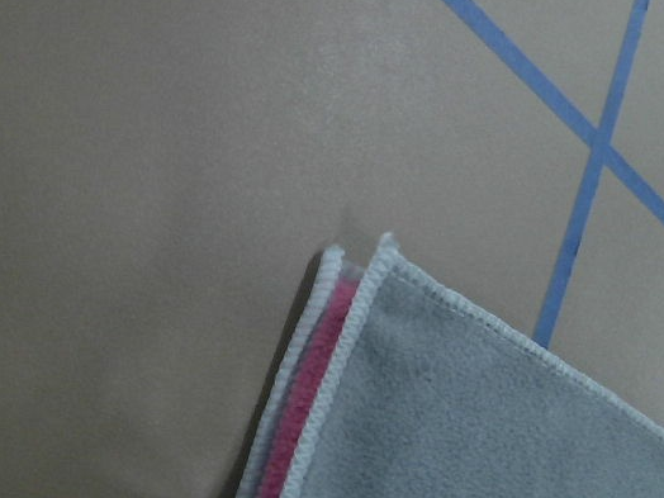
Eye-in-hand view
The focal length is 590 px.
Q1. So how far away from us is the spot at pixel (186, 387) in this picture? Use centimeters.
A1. Approx. 15.4 cm.

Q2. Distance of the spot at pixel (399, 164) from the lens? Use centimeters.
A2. Approx. 19.7 cm.

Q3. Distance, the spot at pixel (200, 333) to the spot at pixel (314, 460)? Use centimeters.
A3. Approx. 5.0 cm.

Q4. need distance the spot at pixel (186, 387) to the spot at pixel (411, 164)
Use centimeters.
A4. Approx. 10.3 cm.

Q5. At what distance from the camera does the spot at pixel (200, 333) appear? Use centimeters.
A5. Approx. 15.7 cm.

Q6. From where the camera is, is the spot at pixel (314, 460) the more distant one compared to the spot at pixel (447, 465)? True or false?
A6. False.

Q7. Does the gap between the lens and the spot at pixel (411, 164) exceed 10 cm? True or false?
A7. True.

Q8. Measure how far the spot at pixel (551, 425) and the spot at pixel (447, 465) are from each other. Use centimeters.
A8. Approx. 5.3 cm.

